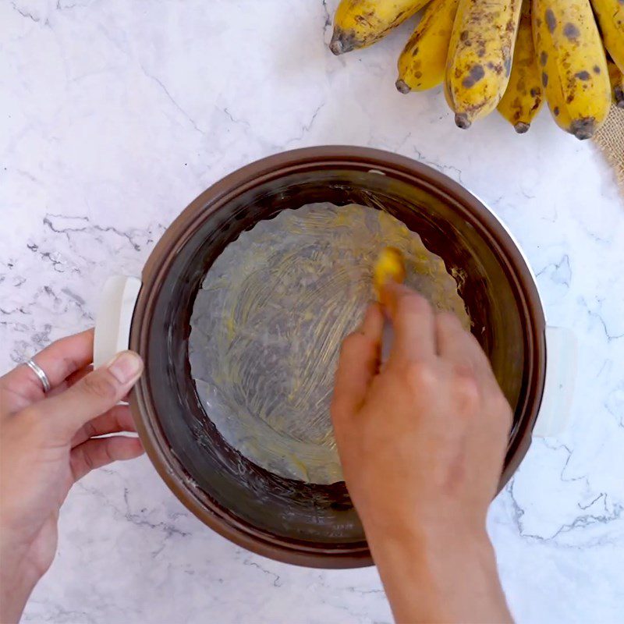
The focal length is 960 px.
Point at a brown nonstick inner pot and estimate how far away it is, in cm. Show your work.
Location: (177, 287)
Endpoints: (168, 483), (467, 193)
Size in pixels = √((467 − 168)² + (483 − 193)²) = 417 px
Physical size ≈ 25.0 cm
Distance = focal length × physical size / size in pixels = 960 × 25.0 / 417 = 57.6 cm
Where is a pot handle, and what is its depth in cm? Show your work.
Location: (558, 383)
Endpoints: (551, 436), (564, 327)
Size in pixels = √((564 − 551)² + (436 − 327)²) = 110 px
Physical size ≈ 6.2 cm
Distance = focal length × physical size / size in pixels = 960 × 6.2 / 110 = 54.1 cm
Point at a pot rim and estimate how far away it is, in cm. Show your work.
Location: (223, 198)
Endpoints: (179, 498), (441, 173)
Size in pixels = √((441 − 179)² + (498 − 173)²) = 417 px
Physical size ≈ 23.7 cm
Distance = focal length × physical size / size in pixels = 960 × 23.7 / 417 = 54.6 cm
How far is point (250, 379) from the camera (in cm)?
65.6
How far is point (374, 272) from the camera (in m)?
0.653
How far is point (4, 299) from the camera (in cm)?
65.7
